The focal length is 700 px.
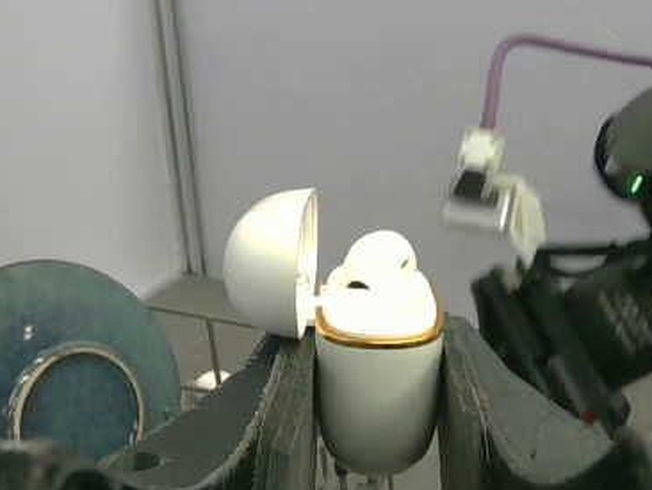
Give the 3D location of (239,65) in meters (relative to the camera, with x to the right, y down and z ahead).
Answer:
(-0.107, -0.228, 0.898)

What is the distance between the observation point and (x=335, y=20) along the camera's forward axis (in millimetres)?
815

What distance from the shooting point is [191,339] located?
2.696 feet

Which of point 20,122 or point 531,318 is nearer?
point 531,318

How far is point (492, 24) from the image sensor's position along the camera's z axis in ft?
2.400

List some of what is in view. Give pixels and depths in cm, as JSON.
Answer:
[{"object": "charging case", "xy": [380, 400], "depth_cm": 11.4}, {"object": "lid", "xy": [269, 261], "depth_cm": 11.4}]

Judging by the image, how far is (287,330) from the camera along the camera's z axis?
0.119m

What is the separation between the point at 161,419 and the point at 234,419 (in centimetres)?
44.0

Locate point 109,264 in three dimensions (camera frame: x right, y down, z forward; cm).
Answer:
(-27.0, 2.5, 91.0)

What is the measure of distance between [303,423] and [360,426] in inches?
0.78

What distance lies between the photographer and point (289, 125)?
893mm

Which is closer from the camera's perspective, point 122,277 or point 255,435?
point 255,435

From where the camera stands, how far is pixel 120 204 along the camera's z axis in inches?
35.94

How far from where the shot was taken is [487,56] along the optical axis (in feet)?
2.446

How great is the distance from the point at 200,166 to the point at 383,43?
1.065 feet

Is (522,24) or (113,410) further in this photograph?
(522,24)

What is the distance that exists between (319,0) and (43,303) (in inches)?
20.13

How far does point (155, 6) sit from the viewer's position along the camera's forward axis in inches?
35.57
